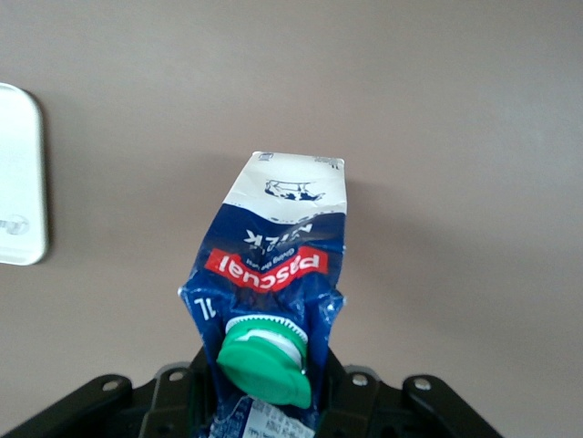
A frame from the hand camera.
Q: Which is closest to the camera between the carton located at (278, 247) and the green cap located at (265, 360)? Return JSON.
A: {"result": "green cap"}
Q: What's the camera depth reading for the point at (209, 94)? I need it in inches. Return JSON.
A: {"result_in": 15.6}
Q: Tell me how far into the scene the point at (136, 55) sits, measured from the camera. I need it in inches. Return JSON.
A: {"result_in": 15.4}
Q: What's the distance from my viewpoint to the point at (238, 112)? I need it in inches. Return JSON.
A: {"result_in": 15.7}
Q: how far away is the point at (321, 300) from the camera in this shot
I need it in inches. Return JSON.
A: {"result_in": 4.4}
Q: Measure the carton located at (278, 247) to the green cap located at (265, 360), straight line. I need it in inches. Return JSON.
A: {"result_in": 1.8}
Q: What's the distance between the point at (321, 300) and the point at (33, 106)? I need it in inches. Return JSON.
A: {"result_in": 18.0}
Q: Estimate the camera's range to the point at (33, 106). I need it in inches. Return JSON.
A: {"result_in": 16.0}
